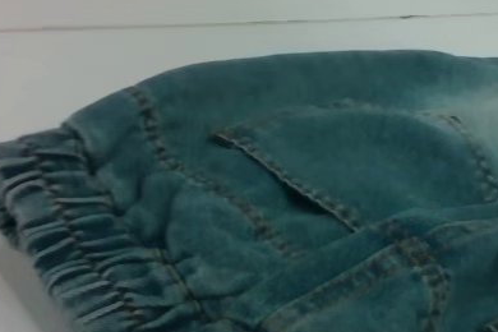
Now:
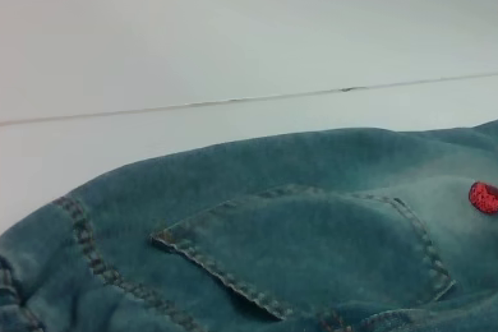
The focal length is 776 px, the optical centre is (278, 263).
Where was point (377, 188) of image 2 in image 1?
[433, 107]
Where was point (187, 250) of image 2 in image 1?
[246, 146]
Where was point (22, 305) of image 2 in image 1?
[91, 174]
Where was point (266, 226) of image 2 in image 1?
[322, 132]
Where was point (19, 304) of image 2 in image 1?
[89, 172]
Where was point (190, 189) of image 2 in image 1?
[250, 93]
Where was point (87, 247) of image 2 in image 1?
[152, 134]
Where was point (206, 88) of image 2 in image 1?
[267, 5]
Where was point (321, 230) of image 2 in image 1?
[375, 139]
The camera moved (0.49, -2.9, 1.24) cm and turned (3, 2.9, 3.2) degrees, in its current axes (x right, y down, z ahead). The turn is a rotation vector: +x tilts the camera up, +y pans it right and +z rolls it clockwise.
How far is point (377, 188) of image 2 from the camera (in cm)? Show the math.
In image 1: (433, 107)
Lens distortion: small
Without the rotation = (433, 107) rotated by (-3, -2.9, -3.2) degrees = (384, 143)
Disparity in y = 143 - 188 = -45 px
Pixels from centre = 143 - 263 = -120 px
Depth = (focal length * move down - pixels from centre * move ahead) / disparity = (776 * (-2.9) - (-120) * 1.24) / (-45) = (-2250.4 - (-148.8)) / (-45) = -2101.6 / (-45) = 46.7 cm
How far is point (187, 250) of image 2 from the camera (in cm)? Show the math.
In image 1: (246, 146)
Lens distortion: small
Without the rotation = (246, 146) rotated by (-3, -2.9, -3.2) degrees = (202, 190)
Disparity in y = 190 - 250 = -60 px
Pixels from centre = 190 - 263 = -73 px
Depth = (focal length * move down - pixels from centre * move ahead) / disparity = (776 * (-2.9) - (-73) * 1.24) / (-60) = (-2250.4 - (-90.52)) / (-60) = -2159.88 / (-60) = 36.0 cm
